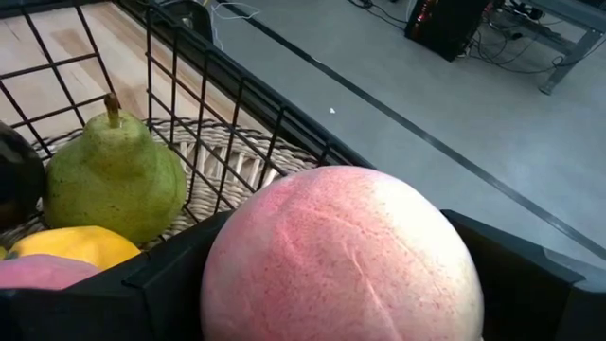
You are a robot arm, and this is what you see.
Prompt: Placing cropped thumbnails of the pear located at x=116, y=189 and the peach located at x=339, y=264 side by side in their original left-to-right order, which would be at the right end, the peach or the pear?
1) the peach
2) the pear
Response: 1) the peach

Prompt: Which side of the image, right or left, is farther from the pear?
1) left
2) right
Response: 2) right

Prompt: Would it be correct to say the pear sits farther from the lens than the peach?
1) yes
2) no
Response: 1) yes

Prompt: In a depth visualization where nearer surfaces are drawn brighter, which would appear brighter, the peach or the pear?
1) the pear
2) the peach
Response: 2) the peach

